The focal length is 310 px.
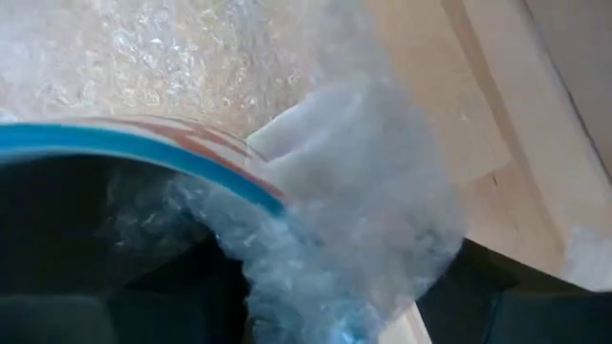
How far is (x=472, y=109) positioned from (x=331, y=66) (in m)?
0.080

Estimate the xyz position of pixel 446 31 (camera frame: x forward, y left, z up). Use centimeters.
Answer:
(16.6, -7.6, 7.7)

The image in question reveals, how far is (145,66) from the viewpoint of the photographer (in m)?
0.147

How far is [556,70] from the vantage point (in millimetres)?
173

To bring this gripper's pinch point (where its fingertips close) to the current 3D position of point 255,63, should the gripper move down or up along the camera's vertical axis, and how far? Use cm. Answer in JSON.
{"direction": "up", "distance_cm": 7.3}

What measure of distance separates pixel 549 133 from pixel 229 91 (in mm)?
175

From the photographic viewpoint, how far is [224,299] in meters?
0.065

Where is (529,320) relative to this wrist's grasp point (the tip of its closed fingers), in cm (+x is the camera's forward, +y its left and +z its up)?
(-5.7, -2.8, -0.7)

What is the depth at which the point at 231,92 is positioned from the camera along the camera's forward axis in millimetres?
151

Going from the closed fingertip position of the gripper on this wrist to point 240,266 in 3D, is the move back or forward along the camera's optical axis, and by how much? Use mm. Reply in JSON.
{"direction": "back", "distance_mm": 36}

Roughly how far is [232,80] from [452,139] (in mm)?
118

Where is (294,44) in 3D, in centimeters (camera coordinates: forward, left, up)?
(15.7, 0.6, 6.5)

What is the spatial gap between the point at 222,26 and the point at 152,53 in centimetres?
3.6

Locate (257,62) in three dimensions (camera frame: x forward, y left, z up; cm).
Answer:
(15.3, 2.4, 5.5)

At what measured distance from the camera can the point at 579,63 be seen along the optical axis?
0.528 feet

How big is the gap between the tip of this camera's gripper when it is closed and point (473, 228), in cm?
9.6

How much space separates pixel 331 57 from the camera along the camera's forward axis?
15.9 cm

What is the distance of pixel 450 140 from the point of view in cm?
16.4

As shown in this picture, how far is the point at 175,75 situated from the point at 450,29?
14.6 cm

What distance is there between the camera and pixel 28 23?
142 mm

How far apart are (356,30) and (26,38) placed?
0.157 meters

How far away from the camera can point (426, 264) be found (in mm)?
83
